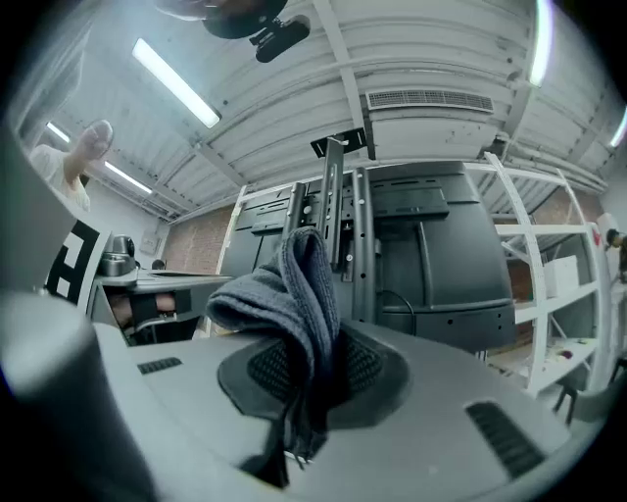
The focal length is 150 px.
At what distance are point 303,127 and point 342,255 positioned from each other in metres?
1.772

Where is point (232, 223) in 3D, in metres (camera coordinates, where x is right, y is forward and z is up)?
(-0.691, 1.115, 0.201)

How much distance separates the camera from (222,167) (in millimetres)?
1963

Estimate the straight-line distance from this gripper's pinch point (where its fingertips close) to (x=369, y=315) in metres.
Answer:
0.206

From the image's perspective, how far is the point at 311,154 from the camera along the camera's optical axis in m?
1.805

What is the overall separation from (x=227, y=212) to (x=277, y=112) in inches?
75.26

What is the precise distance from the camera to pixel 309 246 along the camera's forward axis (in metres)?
0.091

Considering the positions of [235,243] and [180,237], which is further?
[180,237]

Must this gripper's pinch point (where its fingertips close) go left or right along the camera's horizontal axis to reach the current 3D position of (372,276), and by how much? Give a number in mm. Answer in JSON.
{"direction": "right", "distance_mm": 120}

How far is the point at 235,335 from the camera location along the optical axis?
0.066 metres

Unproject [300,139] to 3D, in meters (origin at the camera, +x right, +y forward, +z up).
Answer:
(-0.206, 1.612, 1.351)

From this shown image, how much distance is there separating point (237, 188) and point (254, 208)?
213.5 cm

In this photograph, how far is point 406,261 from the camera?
375mm

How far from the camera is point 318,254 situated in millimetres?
87

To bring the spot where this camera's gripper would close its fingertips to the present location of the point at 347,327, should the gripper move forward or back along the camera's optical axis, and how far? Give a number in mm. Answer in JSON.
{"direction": "back", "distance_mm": 23}

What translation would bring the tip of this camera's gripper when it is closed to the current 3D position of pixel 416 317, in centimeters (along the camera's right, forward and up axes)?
(24.7, 19.0, -11.4)

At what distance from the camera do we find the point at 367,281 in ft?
0.929

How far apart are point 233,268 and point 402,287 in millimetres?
695

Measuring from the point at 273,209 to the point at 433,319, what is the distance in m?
0.611

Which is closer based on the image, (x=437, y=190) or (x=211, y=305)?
(x=211, y=305)

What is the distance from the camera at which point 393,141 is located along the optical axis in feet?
3.865

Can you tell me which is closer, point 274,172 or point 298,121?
point 298,121

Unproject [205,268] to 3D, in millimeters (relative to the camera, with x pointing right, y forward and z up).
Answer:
(-1914, 2183, -354)

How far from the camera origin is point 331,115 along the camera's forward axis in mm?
1272

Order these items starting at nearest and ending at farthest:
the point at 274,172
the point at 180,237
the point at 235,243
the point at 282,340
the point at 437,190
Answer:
the point at 282,340 < the point at 437,190 < the point at 235,243 < the point at 274,172 < the point at 180,237

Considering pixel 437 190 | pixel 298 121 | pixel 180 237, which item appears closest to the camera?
pixel 437 190

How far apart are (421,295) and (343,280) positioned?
0.211 metres
